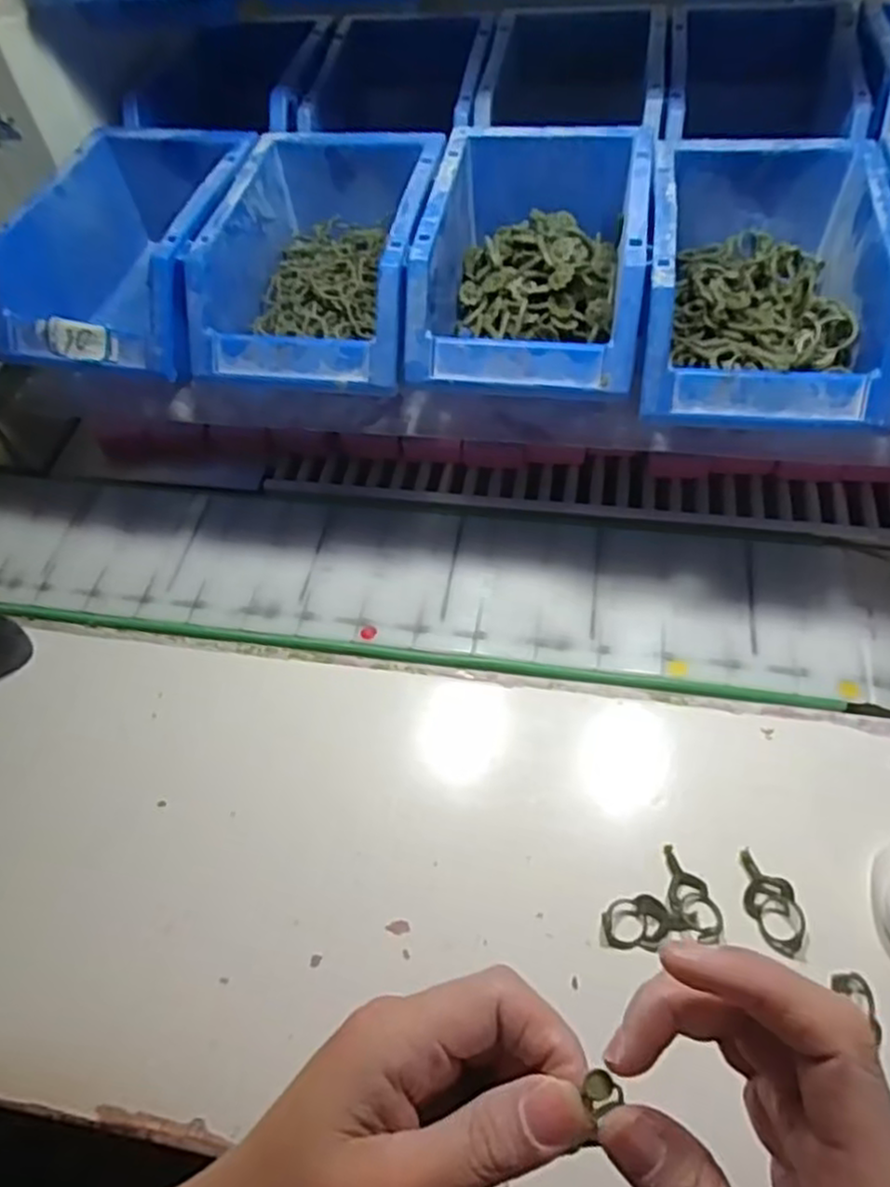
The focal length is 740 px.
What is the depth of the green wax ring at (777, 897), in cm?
37.1
